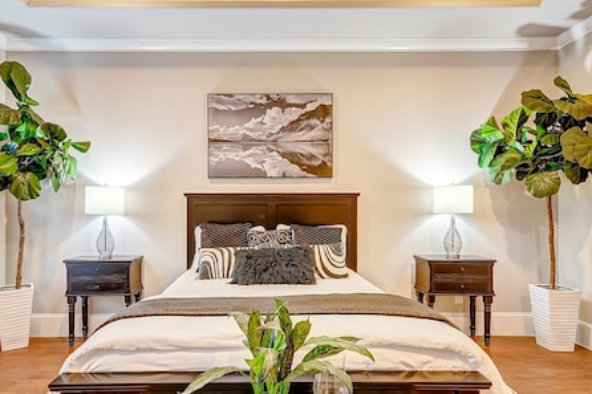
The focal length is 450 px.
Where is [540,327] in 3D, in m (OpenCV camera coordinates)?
(2.07, 1.10, 3.98)

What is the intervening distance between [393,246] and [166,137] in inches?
93.7

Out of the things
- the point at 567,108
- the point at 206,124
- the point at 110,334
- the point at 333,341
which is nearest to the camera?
the point at 333,341

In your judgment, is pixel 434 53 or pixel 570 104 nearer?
pixel 570 104

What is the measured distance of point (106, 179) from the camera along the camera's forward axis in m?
4.18

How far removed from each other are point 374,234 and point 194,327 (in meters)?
2.57

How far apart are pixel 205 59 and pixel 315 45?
104 centimetres

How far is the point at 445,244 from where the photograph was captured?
420 cm

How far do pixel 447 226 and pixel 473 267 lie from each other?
21.0 inches

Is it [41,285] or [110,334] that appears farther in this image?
[41,285]

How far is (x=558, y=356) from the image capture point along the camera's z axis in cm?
375

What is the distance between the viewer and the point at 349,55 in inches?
170

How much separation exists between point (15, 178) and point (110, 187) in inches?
29.3

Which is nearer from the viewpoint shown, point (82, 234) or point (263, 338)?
point (263, 338)

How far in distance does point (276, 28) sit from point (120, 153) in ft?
6.05

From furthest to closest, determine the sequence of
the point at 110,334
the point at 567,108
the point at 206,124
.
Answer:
the point at 206,124, the point at 567,108, the point at 110,334

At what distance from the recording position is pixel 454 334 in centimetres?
215

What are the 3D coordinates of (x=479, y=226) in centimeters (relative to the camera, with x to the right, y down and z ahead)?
(173, 27, 440)

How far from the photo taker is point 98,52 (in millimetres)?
4141

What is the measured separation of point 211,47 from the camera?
4151 millimetres

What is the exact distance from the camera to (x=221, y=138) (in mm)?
4229

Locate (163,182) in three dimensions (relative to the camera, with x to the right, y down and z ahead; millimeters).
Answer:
(-1252, -139, 4209)

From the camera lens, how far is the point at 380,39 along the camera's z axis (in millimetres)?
4169
